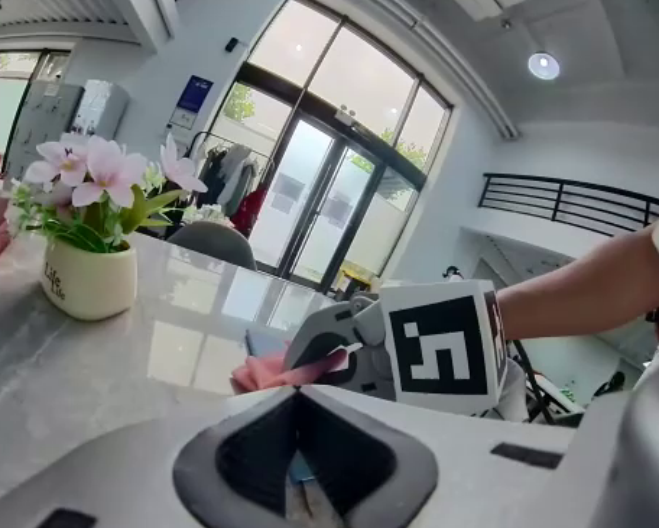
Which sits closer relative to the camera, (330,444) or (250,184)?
(330,444)

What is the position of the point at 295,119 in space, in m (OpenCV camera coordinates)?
(-0.432, -2.128, 2.876)

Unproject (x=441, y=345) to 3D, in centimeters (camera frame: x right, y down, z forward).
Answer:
(6.3, 4.3, 11.2)

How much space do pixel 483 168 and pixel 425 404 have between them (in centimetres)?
539.1

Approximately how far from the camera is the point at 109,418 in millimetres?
87

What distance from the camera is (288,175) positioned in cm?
307.7

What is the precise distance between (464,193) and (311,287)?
3413mm

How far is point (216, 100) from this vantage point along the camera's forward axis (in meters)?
2.154

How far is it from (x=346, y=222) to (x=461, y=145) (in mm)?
2759

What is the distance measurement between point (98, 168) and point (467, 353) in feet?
0.937

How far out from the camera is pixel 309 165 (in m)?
3.168

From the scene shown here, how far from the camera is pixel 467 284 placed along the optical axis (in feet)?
0.351

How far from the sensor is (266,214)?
308.7cm

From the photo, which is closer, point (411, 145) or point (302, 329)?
point (302, 329)

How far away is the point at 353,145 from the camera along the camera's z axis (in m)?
3.326

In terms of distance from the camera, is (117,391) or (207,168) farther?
(207,168)

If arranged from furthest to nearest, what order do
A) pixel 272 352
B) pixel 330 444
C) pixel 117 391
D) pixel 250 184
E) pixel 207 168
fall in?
1. pixel 250 184
2. pixel 207 168
3. pixel 272 352
4. pixel 117 391
5. pixel 330 444

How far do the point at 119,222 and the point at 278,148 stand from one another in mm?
3188

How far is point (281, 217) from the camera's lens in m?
3.185

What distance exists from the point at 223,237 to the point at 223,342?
585 mm

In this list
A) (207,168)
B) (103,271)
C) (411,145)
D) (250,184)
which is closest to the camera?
(103,271)

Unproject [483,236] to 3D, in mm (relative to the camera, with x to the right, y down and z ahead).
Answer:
(3318, -613, 4346)

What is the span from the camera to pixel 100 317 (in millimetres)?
156
